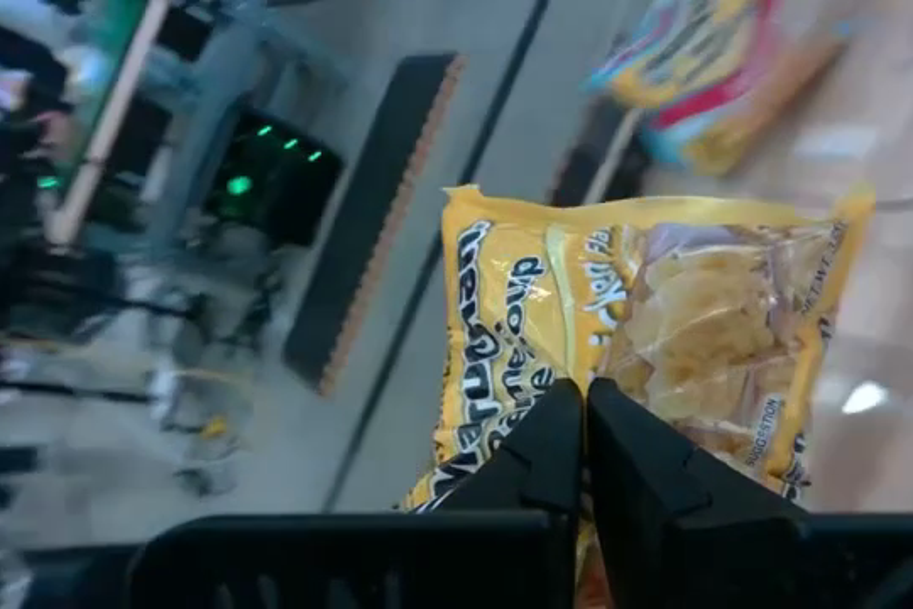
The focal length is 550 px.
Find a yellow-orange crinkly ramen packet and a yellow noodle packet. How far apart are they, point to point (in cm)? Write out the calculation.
Yellow-orange crinkly ramen packet: pixel (665, 293), depth ≈ 11.6 cm
Yellow noodle packet: pixel (545, 263), depth ≈ 12.0 cm
Difference across the image ≈ 2.6 cm
Depth difference = 12.0 - 11.6 = 0.4 cm
Total distance = sqrt(difference across the image^2 + depth difference^2) = sqrt(2.6^2 + 0.4^2) = 2.6 cm
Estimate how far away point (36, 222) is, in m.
2.136
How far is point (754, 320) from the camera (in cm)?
11.8
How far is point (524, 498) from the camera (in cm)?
6.1
